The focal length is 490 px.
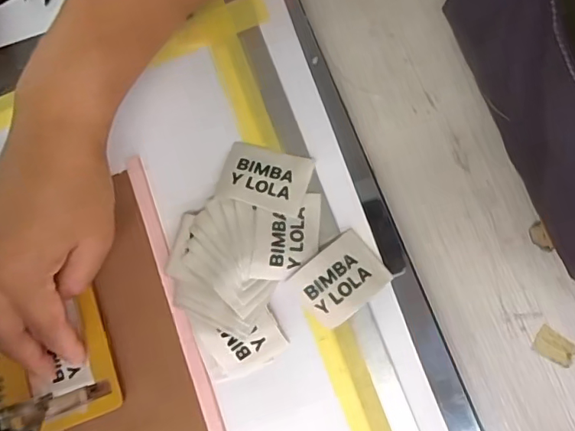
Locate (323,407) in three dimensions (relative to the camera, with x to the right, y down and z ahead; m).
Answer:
(0.024, 0.116, 0.307)

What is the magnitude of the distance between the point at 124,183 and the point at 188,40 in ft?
0.36

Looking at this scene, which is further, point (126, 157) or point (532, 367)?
point (126, 157)

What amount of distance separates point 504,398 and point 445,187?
0.14m

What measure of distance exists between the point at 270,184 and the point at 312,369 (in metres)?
0.12

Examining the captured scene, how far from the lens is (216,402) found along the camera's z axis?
320 mm

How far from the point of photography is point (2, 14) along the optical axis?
1.231 ft

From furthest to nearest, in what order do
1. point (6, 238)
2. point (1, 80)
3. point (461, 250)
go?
point (1, 80)
point (461, 250)
point (6, 238)

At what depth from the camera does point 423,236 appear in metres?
0.31

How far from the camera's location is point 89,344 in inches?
13.10

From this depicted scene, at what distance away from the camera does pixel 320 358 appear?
31.0 cm

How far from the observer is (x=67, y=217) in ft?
0.92

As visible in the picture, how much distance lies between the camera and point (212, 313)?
30.3 cm

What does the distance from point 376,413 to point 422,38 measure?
250mm

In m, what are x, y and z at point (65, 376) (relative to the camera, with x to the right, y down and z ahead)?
(-0.142, 0.102, 0.339)

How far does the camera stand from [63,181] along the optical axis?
279mm

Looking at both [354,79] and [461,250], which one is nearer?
[461,250]

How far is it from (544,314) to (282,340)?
166 mm

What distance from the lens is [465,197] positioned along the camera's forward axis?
12.41 inches

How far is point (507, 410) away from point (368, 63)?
0.804 ft

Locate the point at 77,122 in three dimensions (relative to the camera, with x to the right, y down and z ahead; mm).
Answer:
(-114, -53, 278)

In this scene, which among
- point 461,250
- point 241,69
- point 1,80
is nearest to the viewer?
point 461,250
